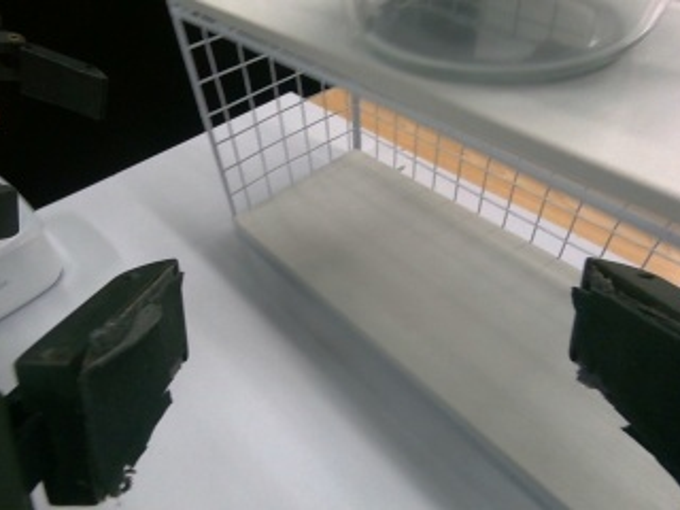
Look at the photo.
**Give the 3D distance separating the surface at (368, 47) and the surface at (642, 379). Measure in centimeters.**
Roughly 16.5 centimetres

**Estimate the distance between the camera and the surface at (368, 47). Measure in centimeters.**
Roughly 19.4 centimetres

**ok so the surface at (517, 109) and the surface at (177, 292), which one is further away from the camera in this shot**
The surface at (517, 109)

**what is distance of the surface at (249, 215) to the camera
Measure in centimeters.**
Roughly 41.7 centimetres

**Checking: how far is the surface at (642, 379) from my camera right now in centimeters?**
Roughly 7.6 centimetres

